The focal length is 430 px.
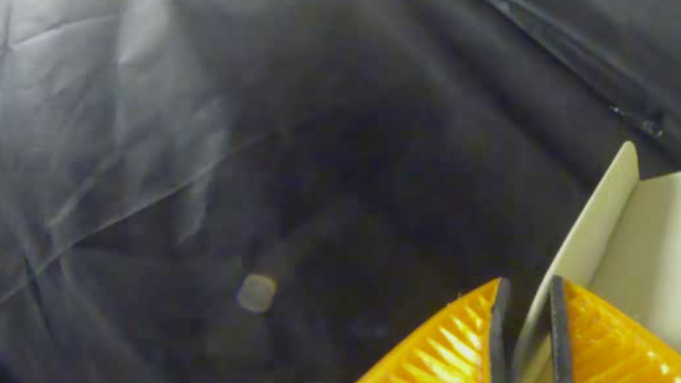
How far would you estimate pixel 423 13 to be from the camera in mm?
875

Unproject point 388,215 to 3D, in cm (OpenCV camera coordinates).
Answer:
(7.1, 4.1, 65.1)

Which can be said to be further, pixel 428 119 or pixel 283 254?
pixel 428 119

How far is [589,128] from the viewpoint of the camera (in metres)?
0.750

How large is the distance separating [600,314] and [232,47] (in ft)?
2.578

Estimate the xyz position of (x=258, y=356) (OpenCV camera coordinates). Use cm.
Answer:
(-13.3, 24.8, 53.2)

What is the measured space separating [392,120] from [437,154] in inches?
4.10

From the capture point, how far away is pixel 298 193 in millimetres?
652

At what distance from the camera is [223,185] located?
0.639m

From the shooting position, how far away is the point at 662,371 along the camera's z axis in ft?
0.242

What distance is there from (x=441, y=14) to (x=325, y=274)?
68.6cm

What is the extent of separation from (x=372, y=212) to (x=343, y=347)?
0.766ft

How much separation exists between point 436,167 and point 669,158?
1.834 feet

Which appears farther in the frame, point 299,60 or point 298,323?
point 299,60

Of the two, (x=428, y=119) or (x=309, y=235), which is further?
(x=428, y=119)

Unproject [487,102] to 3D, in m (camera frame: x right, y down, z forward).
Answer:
(0.277, -0.196, 0.763)

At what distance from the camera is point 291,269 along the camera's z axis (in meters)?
0.597

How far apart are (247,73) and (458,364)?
721 mm

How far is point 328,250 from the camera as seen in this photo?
0.616 m

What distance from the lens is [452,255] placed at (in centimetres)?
62.7

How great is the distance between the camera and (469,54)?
837 mm
